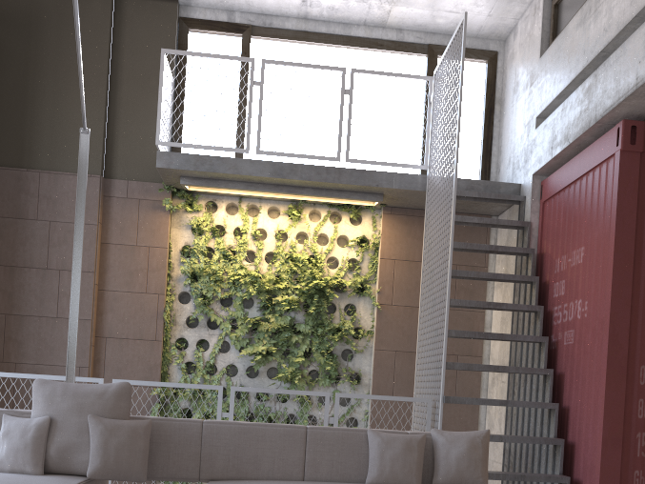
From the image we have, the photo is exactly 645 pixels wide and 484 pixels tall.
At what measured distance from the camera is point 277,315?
363 inches

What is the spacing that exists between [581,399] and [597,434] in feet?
1.67

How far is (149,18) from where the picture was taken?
9659 millimetres

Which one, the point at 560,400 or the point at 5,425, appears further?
the point at 560,400

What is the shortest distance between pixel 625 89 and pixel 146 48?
211 inches

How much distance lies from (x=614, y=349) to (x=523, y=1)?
4325mm

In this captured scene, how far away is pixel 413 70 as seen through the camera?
9.91 meters

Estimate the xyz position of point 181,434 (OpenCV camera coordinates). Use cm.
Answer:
(-84, 113, 486)

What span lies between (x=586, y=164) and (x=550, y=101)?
1112mm

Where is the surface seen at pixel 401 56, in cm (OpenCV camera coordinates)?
(90, -205, 992)

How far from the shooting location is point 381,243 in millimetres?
9336

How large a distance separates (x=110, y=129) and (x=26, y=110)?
0.85m

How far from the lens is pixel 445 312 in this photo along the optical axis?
23.1 feet

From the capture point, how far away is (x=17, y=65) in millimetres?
9349

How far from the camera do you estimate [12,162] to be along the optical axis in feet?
30.1

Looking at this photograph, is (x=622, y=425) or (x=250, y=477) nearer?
(x=250, y=477)

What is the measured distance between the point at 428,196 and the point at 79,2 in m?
4.25

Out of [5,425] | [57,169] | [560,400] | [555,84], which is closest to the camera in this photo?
[5,425]

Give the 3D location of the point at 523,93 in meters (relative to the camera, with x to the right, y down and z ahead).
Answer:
(2.09, -1.51, 9.00)

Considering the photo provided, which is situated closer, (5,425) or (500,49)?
(5,425)

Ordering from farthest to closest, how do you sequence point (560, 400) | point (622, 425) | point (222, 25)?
point (222, 25) > point (560, 400) > point (622, 425)

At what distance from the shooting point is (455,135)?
7.31 metres

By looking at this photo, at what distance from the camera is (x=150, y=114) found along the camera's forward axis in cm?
948
